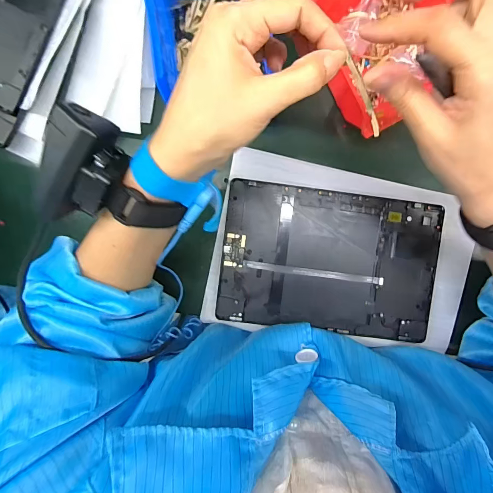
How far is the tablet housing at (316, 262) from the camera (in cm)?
35.2
